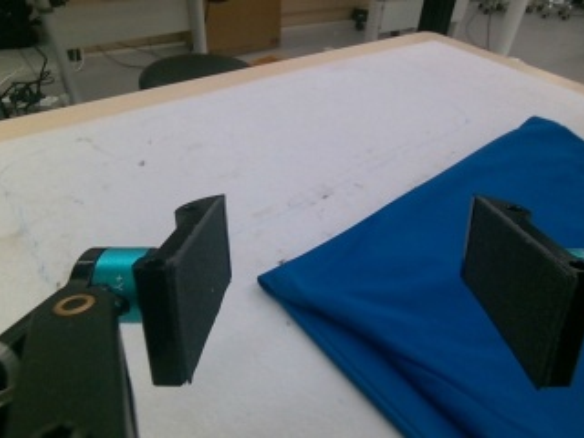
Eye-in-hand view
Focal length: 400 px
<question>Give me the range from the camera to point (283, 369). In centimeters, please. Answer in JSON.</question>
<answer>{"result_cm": 19.8}</answer>
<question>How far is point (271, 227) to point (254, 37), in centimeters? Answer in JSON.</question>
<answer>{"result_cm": 231.1}</answer>
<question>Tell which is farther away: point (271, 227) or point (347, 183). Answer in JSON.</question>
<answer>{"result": "point (347, 183)"}</answer>
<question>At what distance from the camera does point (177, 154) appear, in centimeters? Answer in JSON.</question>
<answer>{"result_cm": 33.9}</answer>
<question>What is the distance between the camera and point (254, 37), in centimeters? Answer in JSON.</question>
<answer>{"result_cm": 231.8}</answer>
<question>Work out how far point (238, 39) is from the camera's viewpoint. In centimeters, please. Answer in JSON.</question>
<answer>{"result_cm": 226.2}</answer>
